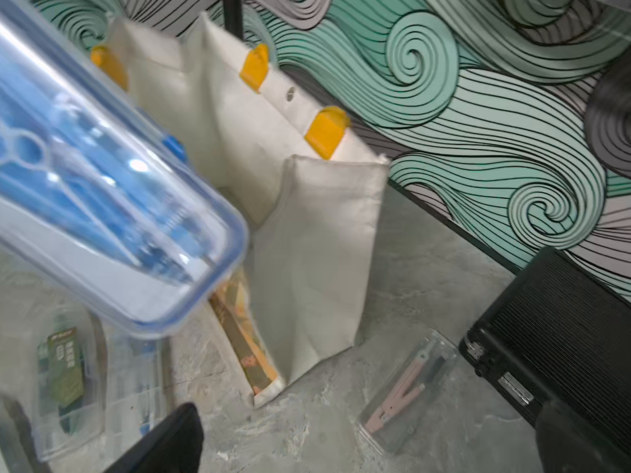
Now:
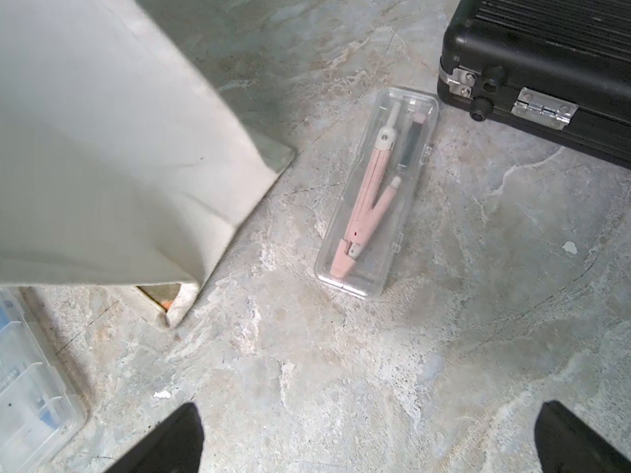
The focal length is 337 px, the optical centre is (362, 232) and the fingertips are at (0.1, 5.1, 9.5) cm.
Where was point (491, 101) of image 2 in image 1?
[489, 369]
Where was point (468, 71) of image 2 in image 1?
[481, 347]
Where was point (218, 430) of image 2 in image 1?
out of view
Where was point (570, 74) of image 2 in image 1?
[533, 378]
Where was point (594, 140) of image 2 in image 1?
[539, 421]
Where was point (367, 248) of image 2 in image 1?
[393, 420]
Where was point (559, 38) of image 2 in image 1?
[531, 357]
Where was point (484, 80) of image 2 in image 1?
[489, 357]
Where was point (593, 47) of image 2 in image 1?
[547, 370]
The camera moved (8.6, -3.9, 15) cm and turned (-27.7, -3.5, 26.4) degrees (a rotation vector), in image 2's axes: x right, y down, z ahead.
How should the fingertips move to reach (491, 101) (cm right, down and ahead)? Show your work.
Match in image 1: (489, 369)
Lens distortion: small, but non-square pixels can throw off triangulation
Depth ~ 22.2 cm
Right of the camera ~ 8.5 cm
Down from the camera ~ -8.0 cm
Offset = (right, down, depth) - fingertips = (8.5, -8.0, 22.2) - (0.1, 5.1, 9.5) = (8.4, -13.1, 12.7) cm
Between the fingers? no
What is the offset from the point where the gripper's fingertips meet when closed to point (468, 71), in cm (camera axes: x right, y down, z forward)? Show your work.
Match in image 1: (481, 347)
Lens distortion: small, but non-square pixels can throw off triangulation
Depth ~ 21.0 cm
Right of the camera ~ 6.6 cm
Down from the camera ~ -9.3 cm
Offset = (right, down, depth) - fingertips = (6.6, -9.3, 21.0) - (0.1, 5.1, 9.5) = (6.5, -14.4, 11.5) cm
Between the fingers? no
